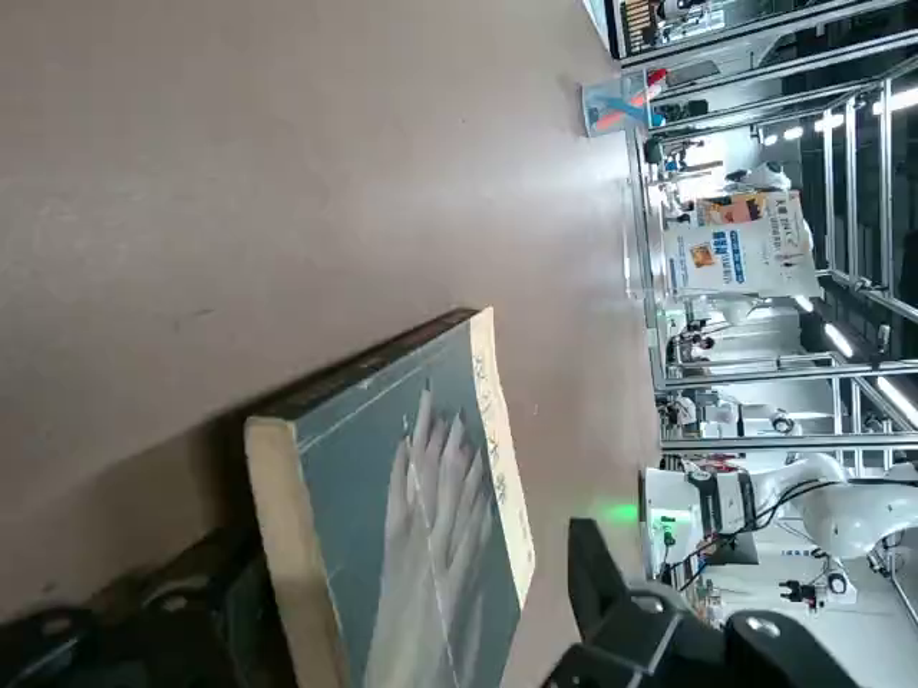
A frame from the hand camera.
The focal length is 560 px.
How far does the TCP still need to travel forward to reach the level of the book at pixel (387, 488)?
0.009 m
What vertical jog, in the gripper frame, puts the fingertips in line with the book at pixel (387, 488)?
up 0.009 m
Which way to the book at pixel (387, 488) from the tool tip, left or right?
left
